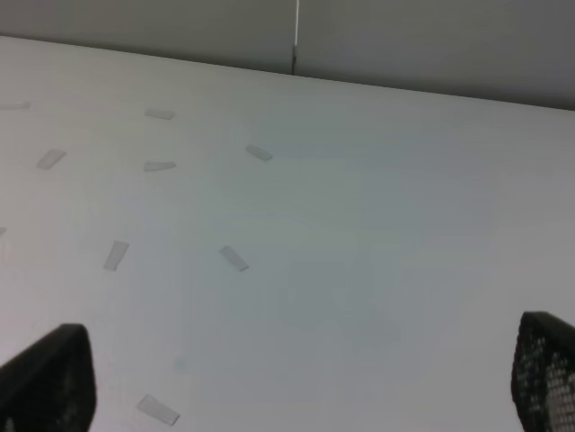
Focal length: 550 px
I want to know how far the spot at pixel (5, 272) is from the camera. [meters] Format: JSON
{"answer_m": 0.459}
Between the spot at pixel (163, 337) and the spot at pixel (55, 69), which is at greater depth? Format: JSON
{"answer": "spot at pixel (55, 69)"}
Give the depth of the spot at pixel (490, 116) relative to the camera. [meters] Format: JSON
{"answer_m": 0.647}
